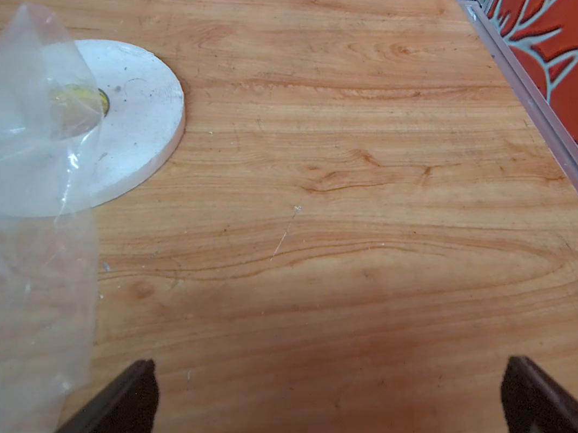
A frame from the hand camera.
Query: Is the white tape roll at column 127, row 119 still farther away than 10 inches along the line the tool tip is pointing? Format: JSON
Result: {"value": false}
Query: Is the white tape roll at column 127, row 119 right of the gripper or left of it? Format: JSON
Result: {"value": "left"}
